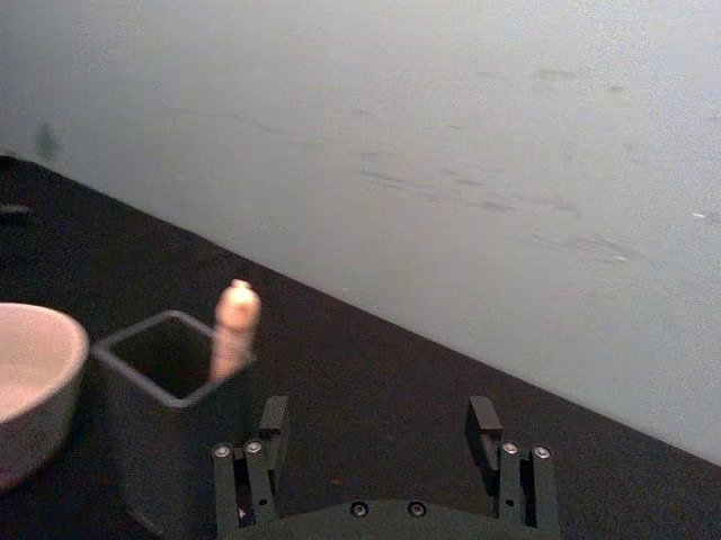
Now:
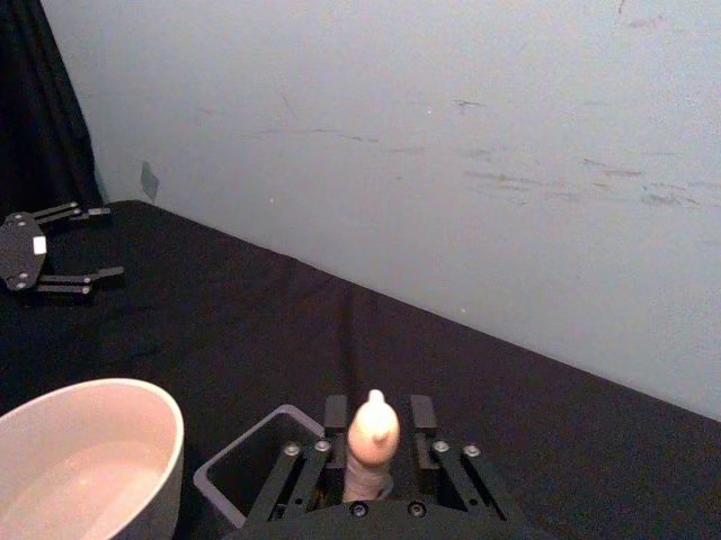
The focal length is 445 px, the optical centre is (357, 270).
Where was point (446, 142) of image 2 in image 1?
[341, 141]
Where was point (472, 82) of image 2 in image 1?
[365, 94]
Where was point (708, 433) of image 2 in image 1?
[516, 386]
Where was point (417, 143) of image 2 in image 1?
[317, 139]
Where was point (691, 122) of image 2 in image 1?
[516, 148]
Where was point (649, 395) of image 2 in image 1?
[482, 361]
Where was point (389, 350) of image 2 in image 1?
[277, 317]
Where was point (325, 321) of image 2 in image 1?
[220, 290]
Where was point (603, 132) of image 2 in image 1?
[459, 148]
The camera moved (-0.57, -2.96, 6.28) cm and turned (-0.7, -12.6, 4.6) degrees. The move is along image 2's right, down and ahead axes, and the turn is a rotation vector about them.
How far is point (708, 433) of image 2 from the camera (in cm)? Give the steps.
Match in image 1: (516, 386)
Lens distortion: small
With the camera's turn undone = (516, 386) rotated by (0.7, 12.6, -4.6) degrees = (647, 374)
Disparity in x = 647 − 708 = -61 px
Pixels from centre = 647 − 357 = 290 px
Depth = (focal length × move right − pixels from centre × move ahead) ÷ disparity = (445 × (-0.57) − 290 × 6.28) ÷ (-61) = (-253.65 − 1821.2) ÷ (-61) = -2074.85 ÷ (-61) = 34.0 cm
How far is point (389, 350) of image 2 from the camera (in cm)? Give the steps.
Match in image 1: (277, 317)
Lens distortion: small
With the camera's turn undone = (277, 317) rotated by (0.7, 12.6, -4.6) degrees = (379, 313)
Disparity in y = 313 − 350 = -37 px
Pixels from centre = 313 − 270 = 43 px
Depth = (focal length × move down − pixels from centre × move ahead) ÷ disparity = (445 × (-2.96) − 43 × 6.28) ÷ (-37) = (-1317.2 − 270.04) ÷ (-37) = -1587.24 ÷ (-37) = 42.9 cm
